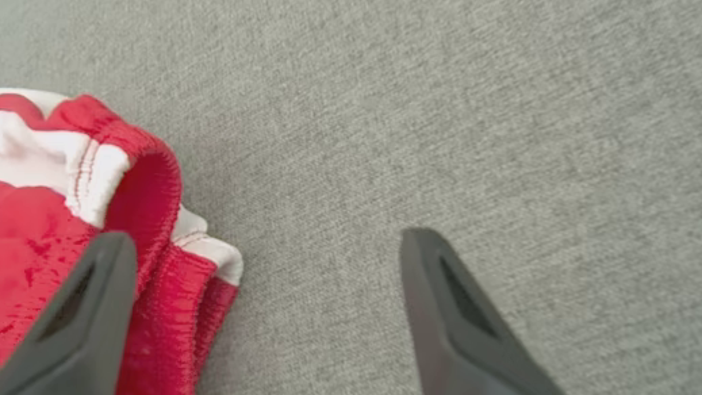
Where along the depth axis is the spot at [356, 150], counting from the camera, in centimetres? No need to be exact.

19 centimetres

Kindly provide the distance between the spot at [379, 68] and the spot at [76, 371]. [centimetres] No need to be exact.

14 centimetres

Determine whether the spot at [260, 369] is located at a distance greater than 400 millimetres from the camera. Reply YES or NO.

NO

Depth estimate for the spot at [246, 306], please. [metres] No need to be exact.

0.20 metres

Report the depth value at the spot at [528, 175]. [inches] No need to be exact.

6 inches

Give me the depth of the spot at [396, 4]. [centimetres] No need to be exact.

20 centimetres

